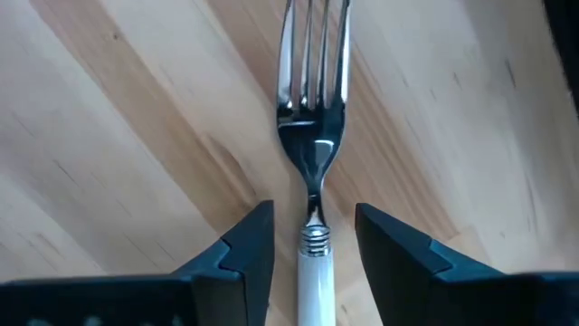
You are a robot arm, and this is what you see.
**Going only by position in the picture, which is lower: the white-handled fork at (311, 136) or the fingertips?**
the fingertips

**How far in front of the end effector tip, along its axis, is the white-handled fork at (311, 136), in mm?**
5 mm

